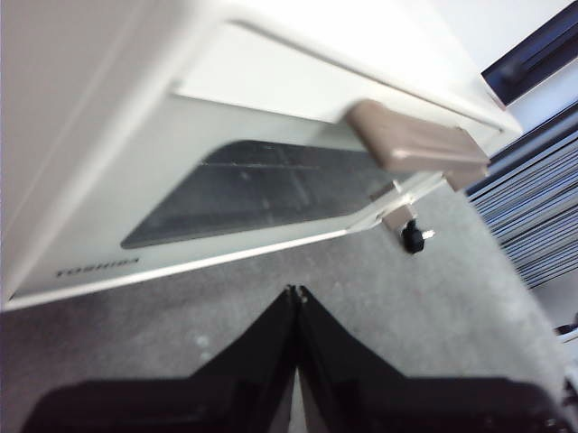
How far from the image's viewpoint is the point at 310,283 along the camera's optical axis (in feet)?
1.291

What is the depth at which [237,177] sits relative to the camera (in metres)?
0.177

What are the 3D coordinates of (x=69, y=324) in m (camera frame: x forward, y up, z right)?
(0.233, -0.061, -0.128)

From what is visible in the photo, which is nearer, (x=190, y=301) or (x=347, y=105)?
(x=347, y=105)

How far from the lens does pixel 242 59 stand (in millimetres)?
106

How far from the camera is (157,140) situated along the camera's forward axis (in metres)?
0.124

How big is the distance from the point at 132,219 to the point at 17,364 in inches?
4.33

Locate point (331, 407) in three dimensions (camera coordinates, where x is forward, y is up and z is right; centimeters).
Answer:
(7.2, -3.4, 0.6)

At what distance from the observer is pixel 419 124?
0.187m

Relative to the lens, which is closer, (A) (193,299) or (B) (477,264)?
(A) (193,299)

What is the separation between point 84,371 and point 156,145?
0.533 ft

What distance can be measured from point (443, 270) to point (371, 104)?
0.517 metres

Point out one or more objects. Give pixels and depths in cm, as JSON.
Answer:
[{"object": "door", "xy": [254, 185], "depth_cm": 19.5}]

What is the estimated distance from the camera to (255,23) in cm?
9.8

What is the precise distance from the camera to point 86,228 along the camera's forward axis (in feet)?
0.517

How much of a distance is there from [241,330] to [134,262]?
0.119 metres

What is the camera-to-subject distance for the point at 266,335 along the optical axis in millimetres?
97
